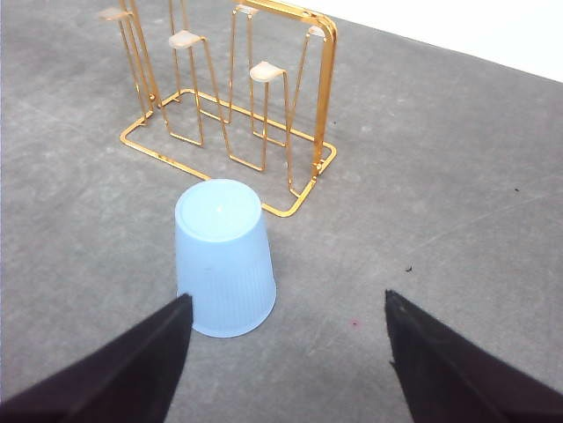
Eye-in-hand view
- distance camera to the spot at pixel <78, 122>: 18.8 in
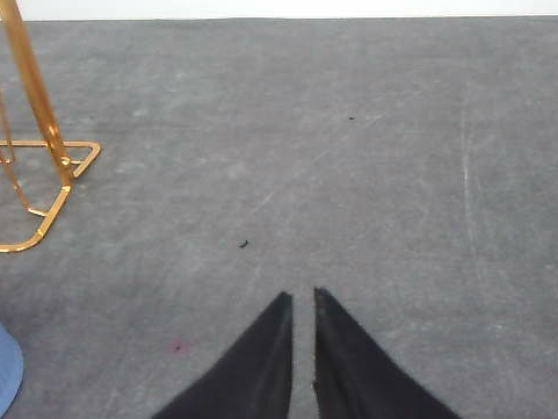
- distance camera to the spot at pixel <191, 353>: 10.0 in
